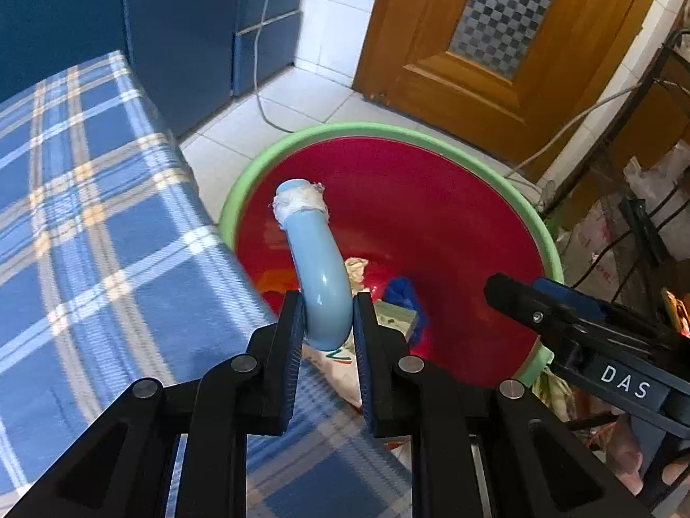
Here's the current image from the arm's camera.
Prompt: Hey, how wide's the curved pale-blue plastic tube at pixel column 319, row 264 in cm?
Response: Around 1.8 cm

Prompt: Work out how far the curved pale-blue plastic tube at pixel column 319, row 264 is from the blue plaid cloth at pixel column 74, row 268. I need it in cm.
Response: Around 12.3 cm

